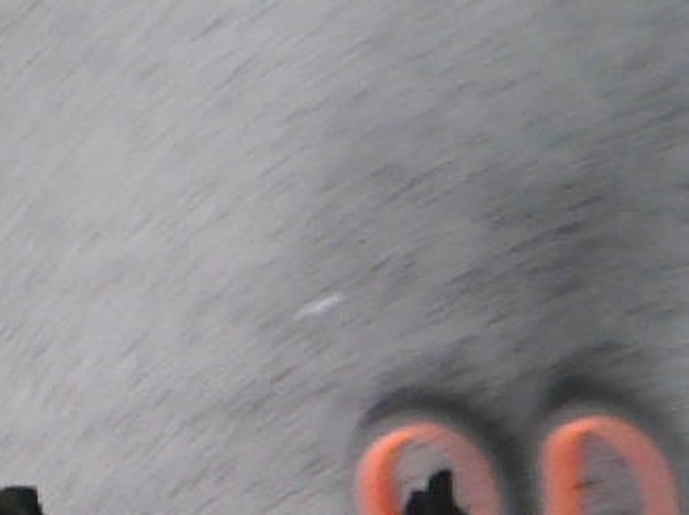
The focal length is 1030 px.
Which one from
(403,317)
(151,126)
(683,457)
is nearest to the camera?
(683,457)

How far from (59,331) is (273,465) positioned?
7.9 centimetres

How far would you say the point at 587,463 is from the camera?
0.238 metres

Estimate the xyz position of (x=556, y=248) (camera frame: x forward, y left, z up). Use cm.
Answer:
(24.2, -4.7, 0.2)

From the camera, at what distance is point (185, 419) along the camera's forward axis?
0.282 meters

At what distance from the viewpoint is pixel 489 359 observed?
24.8 centimetres

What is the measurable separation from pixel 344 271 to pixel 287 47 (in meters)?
0.061

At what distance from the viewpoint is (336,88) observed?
265 millimetres

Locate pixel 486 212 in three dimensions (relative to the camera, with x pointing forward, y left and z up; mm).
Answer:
(249, -33, 11)

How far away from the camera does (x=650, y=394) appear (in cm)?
23.3

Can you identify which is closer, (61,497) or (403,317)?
(403,317)

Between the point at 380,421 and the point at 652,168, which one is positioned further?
the point at 380,421

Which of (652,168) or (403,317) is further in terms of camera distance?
(403,317)

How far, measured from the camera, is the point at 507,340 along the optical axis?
246 mm

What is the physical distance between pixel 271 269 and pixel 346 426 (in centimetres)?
4.5

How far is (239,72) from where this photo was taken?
0.276 metres

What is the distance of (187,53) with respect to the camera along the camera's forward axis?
28.3cm

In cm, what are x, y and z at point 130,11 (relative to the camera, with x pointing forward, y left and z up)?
(29.1, 6.1, 7.0)

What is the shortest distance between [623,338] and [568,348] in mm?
12

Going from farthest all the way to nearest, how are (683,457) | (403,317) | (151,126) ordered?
1. (151,126)
2. (403,317)
3. (683,457)

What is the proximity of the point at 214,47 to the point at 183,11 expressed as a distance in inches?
0.59

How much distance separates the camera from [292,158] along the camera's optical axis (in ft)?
0.885

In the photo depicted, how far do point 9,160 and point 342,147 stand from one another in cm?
11.2
